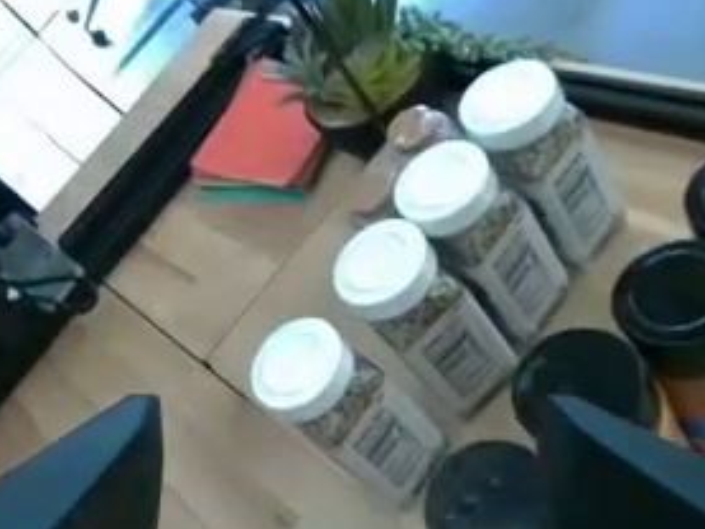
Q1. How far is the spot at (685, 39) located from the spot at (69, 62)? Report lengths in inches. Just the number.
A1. 89.8

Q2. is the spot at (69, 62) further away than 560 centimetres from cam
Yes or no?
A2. No.

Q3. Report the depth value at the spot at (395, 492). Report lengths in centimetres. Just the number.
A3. 39.7

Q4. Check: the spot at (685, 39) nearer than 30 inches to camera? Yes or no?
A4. No.

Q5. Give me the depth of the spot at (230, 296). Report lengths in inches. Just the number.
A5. 25.1

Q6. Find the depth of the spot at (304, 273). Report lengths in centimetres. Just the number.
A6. 54.2

